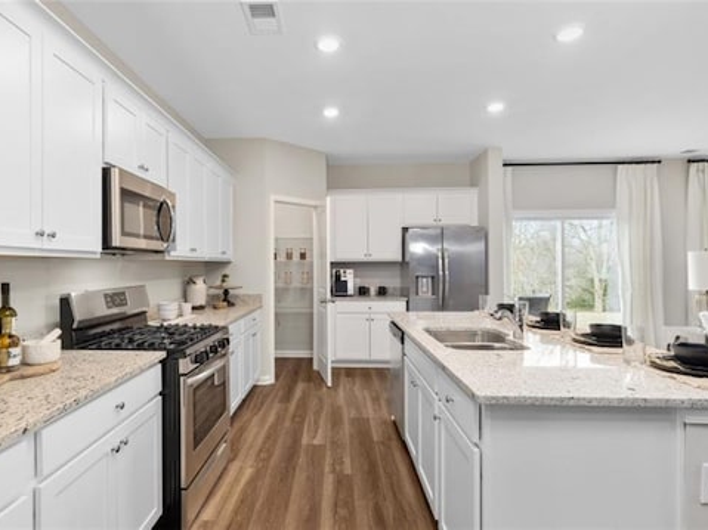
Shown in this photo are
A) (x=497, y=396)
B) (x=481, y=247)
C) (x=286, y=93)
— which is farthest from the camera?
(x=481, y=247)

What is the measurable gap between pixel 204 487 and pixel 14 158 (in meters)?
1.90

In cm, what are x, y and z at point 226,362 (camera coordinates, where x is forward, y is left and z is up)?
(263, 87, -66)

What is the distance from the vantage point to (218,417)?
2439mm

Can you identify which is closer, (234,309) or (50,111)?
(50,111)

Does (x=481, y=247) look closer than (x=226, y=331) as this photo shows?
No

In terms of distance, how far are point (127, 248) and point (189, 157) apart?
51.6 inches

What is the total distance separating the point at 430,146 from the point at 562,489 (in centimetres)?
434

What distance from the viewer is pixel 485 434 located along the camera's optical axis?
4.63 ft

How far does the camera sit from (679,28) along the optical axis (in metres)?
2.73

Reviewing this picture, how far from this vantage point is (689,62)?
3200 millimetres

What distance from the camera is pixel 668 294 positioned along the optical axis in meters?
6.06

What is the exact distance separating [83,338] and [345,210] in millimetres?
3829

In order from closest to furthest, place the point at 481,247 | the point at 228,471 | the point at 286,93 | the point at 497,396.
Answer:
the point at 497,396
the point at 228,471
the point at 286,93
the point at 481,247

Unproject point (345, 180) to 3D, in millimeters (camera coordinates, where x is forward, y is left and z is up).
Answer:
(5911, 160, 1245)

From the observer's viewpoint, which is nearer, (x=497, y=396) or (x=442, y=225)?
(x=497, y=396)

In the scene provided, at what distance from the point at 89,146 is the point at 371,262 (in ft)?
13.8

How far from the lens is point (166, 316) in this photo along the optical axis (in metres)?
3.08

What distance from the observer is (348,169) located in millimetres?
5916

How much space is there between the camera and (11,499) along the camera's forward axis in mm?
985

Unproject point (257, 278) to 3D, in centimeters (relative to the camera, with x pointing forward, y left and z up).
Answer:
(445, 111, -15)

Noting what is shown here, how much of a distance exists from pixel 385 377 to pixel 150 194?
138 inches

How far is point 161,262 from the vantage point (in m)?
3.36
